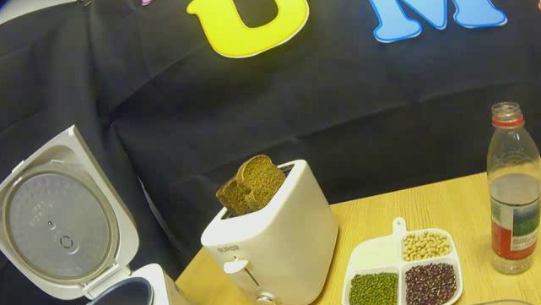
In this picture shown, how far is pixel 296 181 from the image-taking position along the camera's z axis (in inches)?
15.20

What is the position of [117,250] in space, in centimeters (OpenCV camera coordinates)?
(-25.1, 15.5, 35.5)

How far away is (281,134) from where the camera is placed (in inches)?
26.71

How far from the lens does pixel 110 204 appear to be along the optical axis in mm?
337

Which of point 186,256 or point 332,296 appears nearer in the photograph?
point 332,296

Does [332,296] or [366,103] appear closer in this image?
[332,296]

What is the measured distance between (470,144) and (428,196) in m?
0.240

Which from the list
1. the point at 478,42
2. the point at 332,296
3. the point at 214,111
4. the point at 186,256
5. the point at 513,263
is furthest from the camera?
the point at 186,256

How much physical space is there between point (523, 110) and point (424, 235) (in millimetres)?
482

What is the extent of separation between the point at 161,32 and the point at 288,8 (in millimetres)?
386

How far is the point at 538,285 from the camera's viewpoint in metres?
0.150

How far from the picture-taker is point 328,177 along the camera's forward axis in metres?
0.670

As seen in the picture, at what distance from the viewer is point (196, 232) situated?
856 millimetres

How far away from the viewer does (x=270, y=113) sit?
672 millimetres

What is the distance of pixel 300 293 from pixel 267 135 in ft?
1.503

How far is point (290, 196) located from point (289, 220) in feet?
0.127

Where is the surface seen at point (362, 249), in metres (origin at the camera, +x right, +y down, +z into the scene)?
(0.141, 0.169, 0.376)

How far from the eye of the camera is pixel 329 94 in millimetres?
606

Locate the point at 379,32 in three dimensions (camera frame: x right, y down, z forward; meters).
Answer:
(0.221, -0.320, 0.522)

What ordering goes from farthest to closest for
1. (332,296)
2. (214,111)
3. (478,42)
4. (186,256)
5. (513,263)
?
(186,256)
(214,111)
(478,42)
(332,296)
(513,263)

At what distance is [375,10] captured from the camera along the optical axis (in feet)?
1.678

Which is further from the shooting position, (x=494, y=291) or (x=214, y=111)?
(x=214, y=111)

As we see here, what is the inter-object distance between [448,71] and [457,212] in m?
0.371
